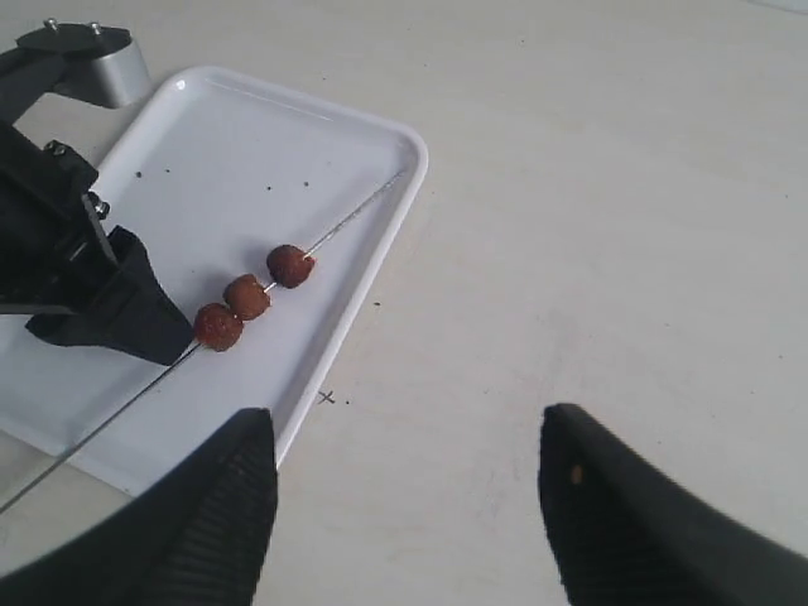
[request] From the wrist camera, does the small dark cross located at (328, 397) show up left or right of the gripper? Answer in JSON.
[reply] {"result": "left"}
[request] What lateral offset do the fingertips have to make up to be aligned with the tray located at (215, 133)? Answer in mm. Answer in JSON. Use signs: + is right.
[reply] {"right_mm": -123}
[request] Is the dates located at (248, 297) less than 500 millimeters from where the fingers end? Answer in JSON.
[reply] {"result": true}
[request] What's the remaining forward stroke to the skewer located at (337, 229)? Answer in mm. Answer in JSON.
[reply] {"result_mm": 270}
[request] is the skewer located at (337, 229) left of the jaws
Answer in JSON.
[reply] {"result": true}
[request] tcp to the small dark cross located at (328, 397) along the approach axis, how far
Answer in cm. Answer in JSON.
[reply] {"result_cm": 19.3}
